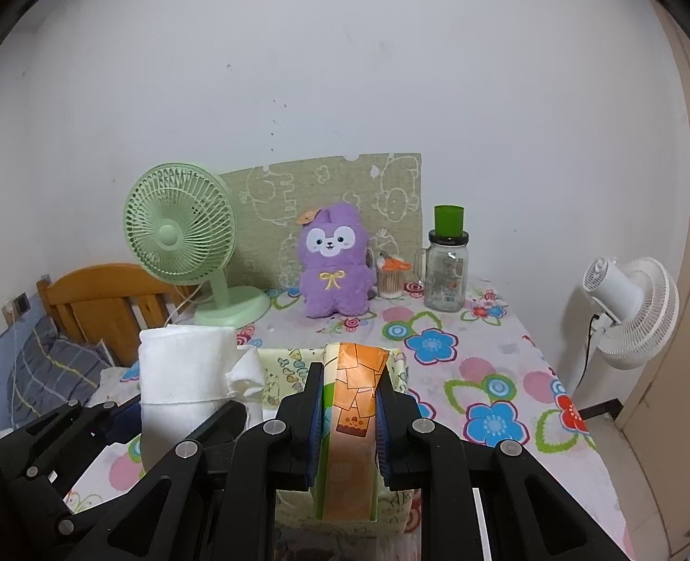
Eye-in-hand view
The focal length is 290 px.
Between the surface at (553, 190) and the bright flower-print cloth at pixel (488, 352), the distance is 0.44 meters.
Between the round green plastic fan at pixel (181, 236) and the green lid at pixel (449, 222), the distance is 0.43 meters.
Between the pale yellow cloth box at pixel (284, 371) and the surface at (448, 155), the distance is 0.51 meters.
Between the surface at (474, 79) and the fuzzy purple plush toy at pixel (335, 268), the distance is 0.50 meters.
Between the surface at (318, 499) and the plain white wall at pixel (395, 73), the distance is 0.64 meters.
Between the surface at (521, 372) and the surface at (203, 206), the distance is 0.53 meters.
